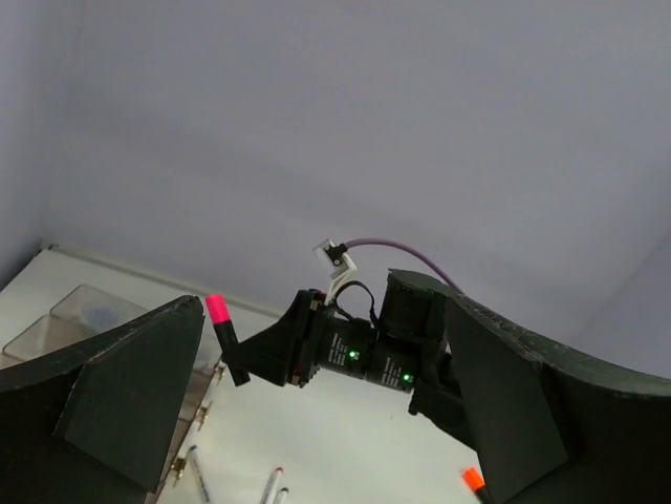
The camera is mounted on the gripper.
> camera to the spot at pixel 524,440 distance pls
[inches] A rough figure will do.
approximately 3 inches
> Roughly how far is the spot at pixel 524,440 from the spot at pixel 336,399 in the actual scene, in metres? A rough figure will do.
approximately 0.66 metres
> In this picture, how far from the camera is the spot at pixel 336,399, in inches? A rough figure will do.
approximately 28 inches
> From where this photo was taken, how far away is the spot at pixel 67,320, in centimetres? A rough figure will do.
approximately 53 centimetres
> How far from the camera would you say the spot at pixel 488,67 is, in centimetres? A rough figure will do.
approximately 69 centimetres
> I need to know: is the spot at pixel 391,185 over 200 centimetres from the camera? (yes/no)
no
